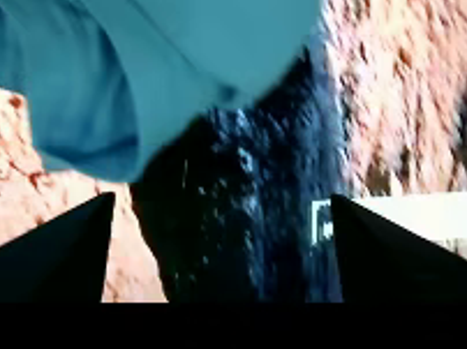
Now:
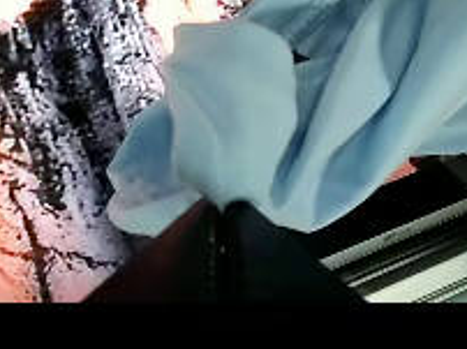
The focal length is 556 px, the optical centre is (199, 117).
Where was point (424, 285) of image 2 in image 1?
out of view
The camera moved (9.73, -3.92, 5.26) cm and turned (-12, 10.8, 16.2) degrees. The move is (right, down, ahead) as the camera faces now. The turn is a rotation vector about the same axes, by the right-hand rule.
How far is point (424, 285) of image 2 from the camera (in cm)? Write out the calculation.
Same point in image 1: out of view, so can't triangulate
Estimated depth ≈ 41.9 cm
